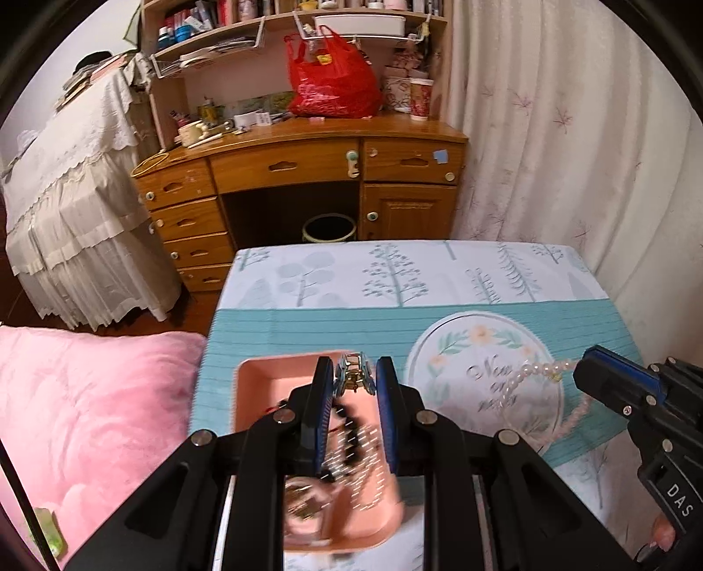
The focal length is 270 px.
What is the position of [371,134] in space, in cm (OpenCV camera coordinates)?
(6.3, -48.5, 69.7)

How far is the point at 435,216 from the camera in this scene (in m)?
0.918

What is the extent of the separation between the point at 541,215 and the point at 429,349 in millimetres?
516

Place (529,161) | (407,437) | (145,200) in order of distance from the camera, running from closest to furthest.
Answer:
(407,437) → (529,161) → (145,200)

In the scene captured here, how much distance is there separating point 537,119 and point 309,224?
1027 millimetres

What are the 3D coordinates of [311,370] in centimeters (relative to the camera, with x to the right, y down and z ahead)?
(-4.0, 7.4, 26.6)

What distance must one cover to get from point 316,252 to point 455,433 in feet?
1.207

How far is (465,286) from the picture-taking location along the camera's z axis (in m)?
0.356

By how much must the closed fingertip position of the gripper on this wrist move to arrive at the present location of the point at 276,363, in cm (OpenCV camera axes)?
(-7.1, 2.9, 11.9)

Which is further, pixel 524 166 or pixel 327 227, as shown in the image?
pixel 327 227

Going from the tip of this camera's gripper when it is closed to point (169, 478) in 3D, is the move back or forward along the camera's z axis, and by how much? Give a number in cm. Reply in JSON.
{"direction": "back", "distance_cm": 8.3}

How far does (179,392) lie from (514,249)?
670 mm

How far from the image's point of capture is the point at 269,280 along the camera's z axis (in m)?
0.372

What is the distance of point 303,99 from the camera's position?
29.66 inches

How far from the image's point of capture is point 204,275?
107.7 cm

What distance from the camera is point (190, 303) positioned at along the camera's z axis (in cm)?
118.1

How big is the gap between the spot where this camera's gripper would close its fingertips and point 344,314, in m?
0.200

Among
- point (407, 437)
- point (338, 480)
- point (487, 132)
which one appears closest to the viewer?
point (407, 437)

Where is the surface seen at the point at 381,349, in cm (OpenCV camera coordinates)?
(3.4, 5.7, 29.6)

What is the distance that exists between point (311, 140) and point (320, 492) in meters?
0.826

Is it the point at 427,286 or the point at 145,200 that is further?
the point at 145,200

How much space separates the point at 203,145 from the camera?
0.731 m

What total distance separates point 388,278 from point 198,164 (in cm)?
77.0

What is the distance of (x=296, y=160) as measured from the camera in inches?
29.59

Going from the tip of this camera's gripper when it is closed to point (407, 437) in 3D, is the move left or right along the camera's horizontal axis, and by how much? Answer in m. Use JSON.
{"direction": "right", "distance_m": 0.018}

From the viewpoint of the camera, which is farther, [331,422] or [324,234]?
[324,234]

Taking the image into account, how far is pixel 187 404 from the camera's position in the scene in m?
0.421
